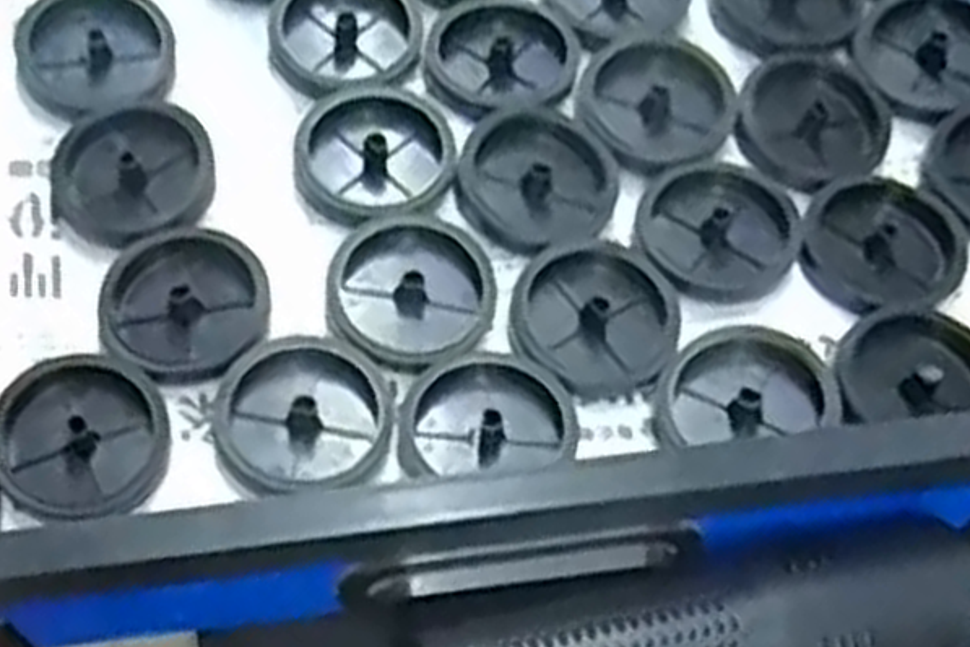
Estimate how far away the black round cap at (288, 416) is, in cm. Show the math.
Opposite edges: (207, 415), (393, 415)
Physical size ≈ 5.7 cm
Size in the image = 393 − 207 = 186 px
Focal length ≈ 1290 px
Distance = focal length × physical size ÷ size in the image = 1290 × 5.7 ÷ 186 = 39.5 cm
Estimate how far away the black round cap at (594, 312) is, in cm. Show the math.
Opposite edges: (509, 322), (679, 322)
Physical size ≈ 5.4 cm
Size in the image = 679 − 509 = 170 px
Distance = focal length × physical size ÷ size in the image = 1290 × 5.4 ÷ 170 = 41.0 cm
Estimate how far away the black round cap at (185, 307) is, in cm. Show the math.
Opposite edges: (99, 307), (271, 307)
Physical size ≈ 5.4 cm
Size in the image = 271 − 99 = 172 px
Distance = focal length × physical size ÷ size in the image = 1290 × 5.4 ÷ 172 = 40.5 cm
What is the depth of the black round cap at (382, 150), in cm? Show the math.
Opposite edges: (294, 158), (452, 158)
Physical size ≈ 5.3 cm
Size in the image = 452 − 294 = 158 px
Distance = focal length × physical size ÷ size in the image = 1290 × 5.3 ÷ 158 = 43.3 cm
